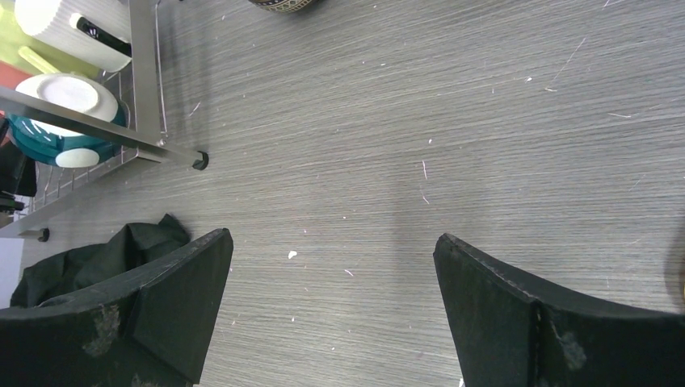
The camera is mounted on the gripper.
If this photo were rotated 90 degrees counterclockwise, would the black cloth located at <81, 266> end up nearer the top or bottom?
Answer:
Bottom
Going by the picture, should the ribbed white mug located at <46, 16> be shifted left or right to make it more off-centre?
Answer:
Left
